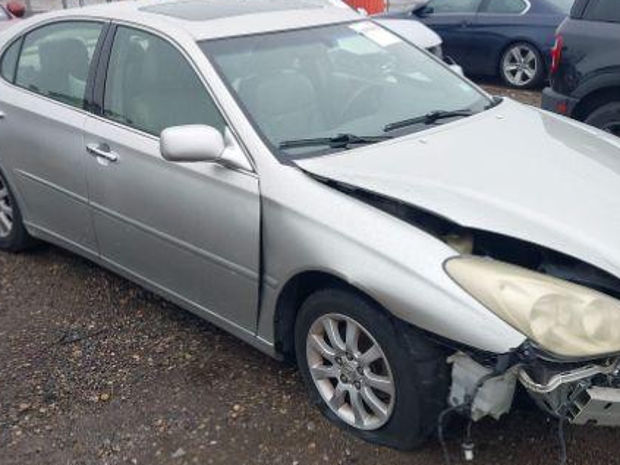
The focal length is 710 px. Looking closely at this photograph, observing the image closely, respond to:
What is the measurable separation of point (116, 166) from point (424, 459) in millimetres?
2004

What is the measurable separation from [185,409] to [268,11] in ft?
6.85

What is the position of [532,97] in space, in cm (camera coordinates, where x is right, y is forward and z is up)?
(284, 906, 172)

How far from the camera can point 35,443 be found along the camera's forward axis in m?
3.05

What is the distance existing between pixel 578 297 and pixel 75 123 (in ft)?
8.75

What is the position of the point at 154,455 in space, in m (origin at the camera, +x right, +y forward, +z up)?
(-0.64, 2.95, -0.92)

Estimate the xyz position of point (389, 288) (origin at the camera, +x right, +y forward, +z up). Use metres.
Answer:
(0.28, 2.53, -0.20)

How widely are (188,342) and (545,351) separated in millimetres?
2016

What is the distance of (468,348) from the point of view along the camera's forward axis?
7.90 ft

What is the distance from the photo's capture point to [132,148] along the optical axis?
11.4 feet

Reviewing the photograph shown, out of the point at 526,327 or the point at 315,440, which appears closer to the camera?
the point at 526,327

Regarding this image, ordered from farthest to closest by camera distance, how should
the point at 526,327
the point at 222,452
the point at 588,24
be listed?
1. the point at 588,24
2. the point at 222,452
3. the point at 526,327

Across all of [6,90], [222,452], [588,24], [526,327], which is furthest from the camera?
[588,24]

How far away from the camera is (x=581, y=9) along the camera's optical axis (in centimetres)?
563

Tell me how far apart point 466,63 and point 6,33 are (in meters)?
7.02

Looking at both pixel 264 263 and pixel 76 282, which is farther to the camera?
pixel 76 282

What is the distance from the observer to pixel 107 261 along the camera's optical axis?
391 cm

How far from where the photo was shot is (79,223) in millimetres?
3962

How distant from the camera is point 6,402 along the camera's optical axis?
10.9ft

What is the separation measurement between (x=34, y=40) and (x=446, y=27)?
7063 mm

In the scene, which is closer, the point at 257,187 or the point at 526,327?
the point at 526,327

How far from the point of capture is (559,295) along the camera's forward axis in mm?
2420

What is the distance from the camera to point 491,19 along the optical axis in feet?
31.8
